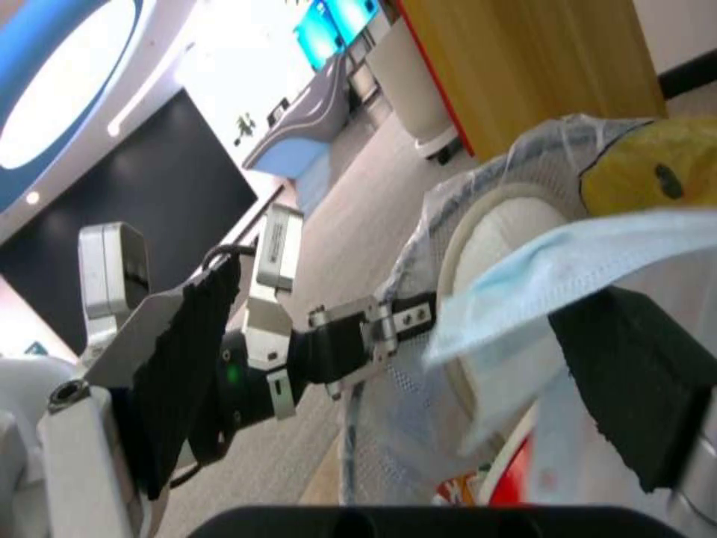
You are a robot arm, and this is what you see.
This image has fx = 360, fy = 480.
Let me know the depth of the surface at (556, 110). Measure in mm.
roughly 420 mm
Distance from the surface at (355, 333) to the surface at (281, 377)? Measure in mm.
roughly 49 mm
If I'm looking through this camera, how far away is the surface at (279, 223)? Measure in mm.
roughly 200 mm
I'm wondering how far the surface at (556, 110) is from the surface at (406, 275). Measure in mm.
roughly 329 mm
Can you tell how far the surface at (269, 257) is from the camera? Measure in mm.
roughly 201 mm
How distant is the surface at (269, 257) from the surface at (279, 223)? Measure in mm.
roughly 15 mm
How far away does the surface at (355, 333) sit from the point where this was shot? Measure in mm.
roughly 217 mm
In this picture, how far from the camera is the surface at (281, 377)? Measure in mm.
roughly 218 mm
